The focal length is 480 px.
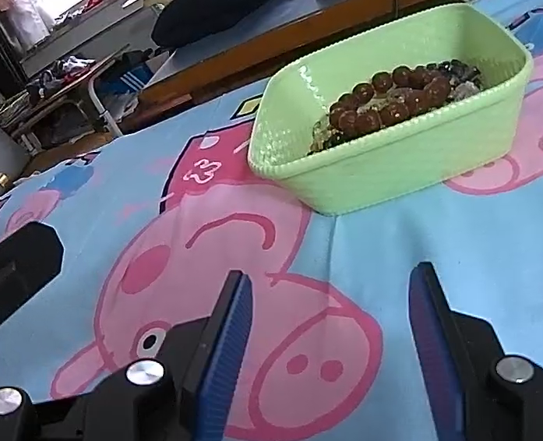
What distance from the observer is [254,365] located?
0.757ft

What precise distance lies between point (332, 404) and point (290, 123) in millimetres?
215

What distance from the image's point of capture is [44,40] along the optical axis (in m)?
1.98

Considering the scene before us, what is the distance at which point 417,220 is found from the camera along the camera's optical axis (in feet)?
0.81

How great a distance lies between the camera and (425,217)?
0.25m

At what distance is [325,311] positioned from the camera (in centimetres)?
23.4

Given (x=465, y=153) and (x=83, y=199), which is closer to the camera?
(x=465, y=153)

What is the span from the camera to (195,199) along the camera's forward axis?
382 millimetres

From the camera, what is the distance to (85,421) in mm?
72

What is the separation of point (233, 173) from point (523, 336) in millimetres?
268

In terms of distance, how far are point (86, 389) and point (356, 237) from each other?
19.1cm

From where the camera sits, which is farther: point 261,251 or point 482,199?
point 261,251

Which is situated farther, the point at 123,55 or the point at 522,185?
the point at 123,55

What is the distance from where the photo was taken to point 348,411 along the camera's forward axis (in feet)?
0.61

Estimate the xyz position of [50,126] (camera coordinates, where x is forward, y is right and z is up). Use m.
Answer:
(1.968, -1.007, 0.392)

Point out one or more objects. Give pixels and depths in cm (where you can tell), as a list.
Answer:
- bracelet (391, 95)
- basket (387, 169): 24.9 cm

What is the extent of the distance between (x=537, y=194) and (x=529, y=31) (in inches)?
8.01

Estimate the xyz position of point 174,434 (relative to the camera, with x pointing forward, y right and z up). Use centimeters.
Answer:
(7.4, -1.7, -3.6)
